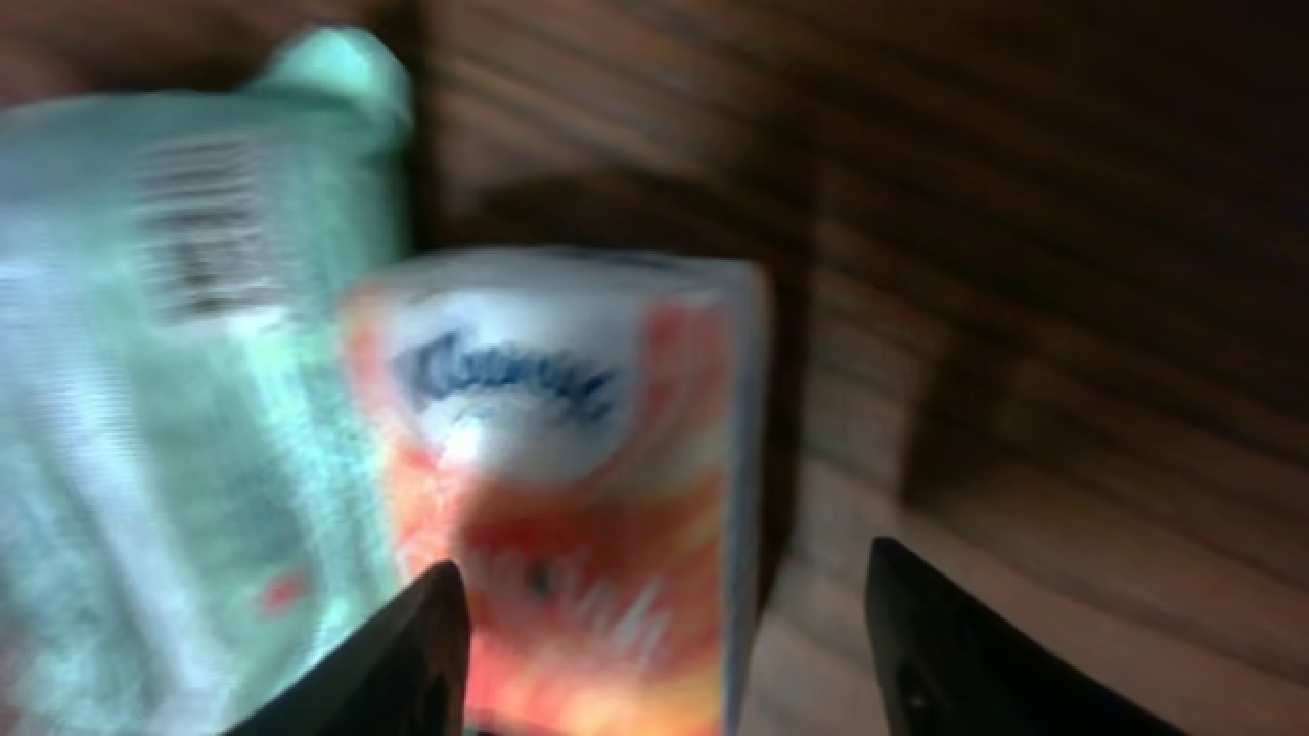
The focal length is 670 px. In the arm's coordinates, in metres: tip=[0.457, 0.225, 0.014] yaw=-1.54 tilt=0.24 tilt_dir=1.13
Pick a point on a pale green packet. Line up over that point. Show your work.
Pale green packet: pixel (201, 207)
Going straight down, the gripper lands at: (647, 609)
Offset right in the picture ≈ -0.057 m
Offset up in the picture ≈ 0.056 m
Picture right, in the arm's axes = (cos(yaw), sin(yaw)) = (cos(-1.54), sin(-1.54)) = (0.031, -1.000)
Picture up, in the arm's axes = (-sin(yaw), cos(yaw)) = (1.000, 0.031)
Move = offset right × picture right + offset up × picture up = -0.057 × (0.031, -1.000) + 0.056 × (1.000, 0.031) = (0.054, 0.059) m
Goal = tip + move = (0.457, 0.225) + (0.054, 0.059) = (0.511, 0.284) m
Length of the move = √(0.054² + 0.059²) = 0.080 m
Already lined up (within 0.02 m)? 0.080 ≥ 0.02, so no
